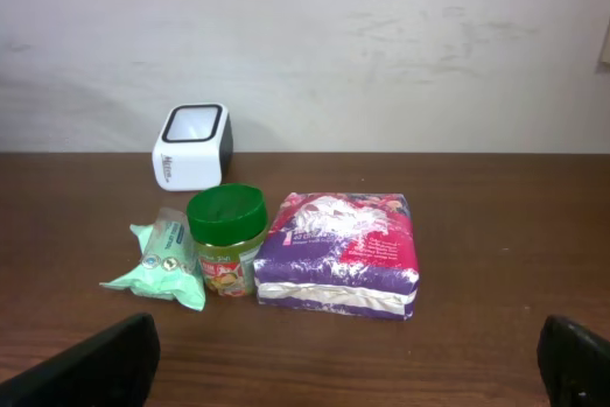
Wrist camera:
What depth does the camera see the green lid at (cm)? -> Around 31 cm.
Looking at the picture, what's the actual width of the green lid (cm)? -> Around 6 cm.
